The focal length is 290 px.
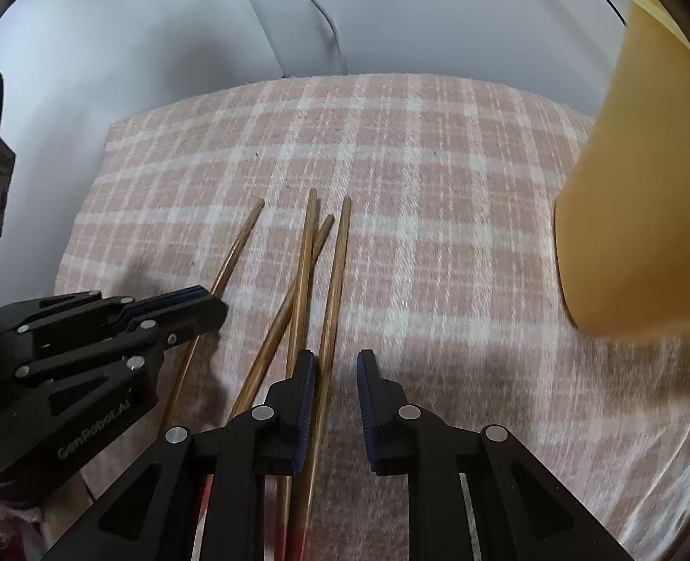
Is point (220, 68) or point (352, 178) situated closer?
point (352, 178)

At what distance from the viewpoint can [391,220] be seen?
13.5 centimetres

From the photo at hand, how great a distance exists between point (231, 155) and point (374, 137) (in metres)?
0.095

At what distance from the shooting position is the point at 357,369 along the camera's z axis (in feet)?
0.368

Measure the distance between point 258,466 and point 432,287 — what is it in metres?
0.098

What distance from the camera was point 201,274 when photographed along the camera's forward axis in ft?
0.481

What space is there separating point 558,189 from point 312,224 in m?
0.140

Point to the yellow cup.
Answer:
[638,185]

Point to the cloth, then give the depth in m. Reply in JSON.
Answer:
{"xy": [433, 185], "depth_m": 0.137}

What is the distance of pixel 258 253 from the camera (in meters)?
0.143

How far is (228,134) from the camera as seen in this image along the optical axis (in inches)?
7.00

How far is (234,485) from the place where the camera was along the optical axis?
0.164 feet

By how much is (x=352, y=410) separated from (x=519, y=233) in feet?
0.375

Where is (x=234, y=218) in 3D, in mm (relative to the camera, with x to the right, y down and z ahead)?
(-63, -36, 153)

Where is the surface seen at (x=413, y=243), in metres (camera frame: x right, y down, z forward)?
(0.032, -0.017, 0.130)

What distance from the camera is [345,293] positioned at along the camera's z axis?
0.422 feet

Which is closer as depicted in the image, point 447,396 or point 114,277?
point 447,396

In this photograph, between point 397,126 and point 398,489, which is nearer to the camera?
point 398,489

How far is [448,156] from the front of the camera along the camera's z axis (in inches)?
5.51
